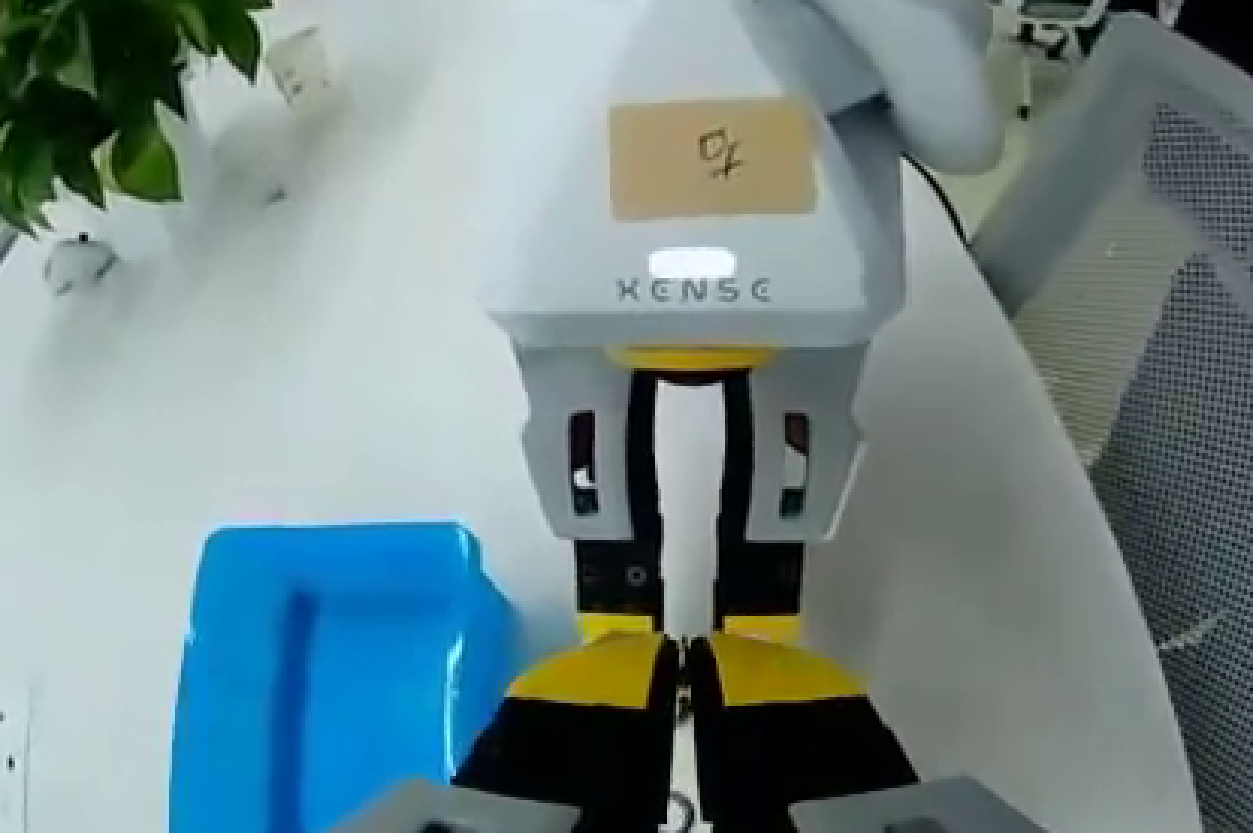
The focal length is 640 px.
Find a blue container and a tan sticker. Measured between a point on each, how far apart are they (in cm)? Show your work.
Blue container: at (348, 653), depth: about 21.1 cm
Tan sticker: at (717, 155), depth: about 7.5 cm
Gap in the image plane: about 20.1 cm
Depth gap = 21.1 - 7.5 = 13.6 cm
Straight-line distance = sqrt(gap in the image plane^2 + depth gap^2) = sqrt(20.1^2 + 13.6^2) = 24.3 cm
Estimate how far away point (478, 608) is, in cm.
18.8
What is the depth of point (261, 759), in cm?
17.0
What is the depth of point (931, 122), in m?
0.077
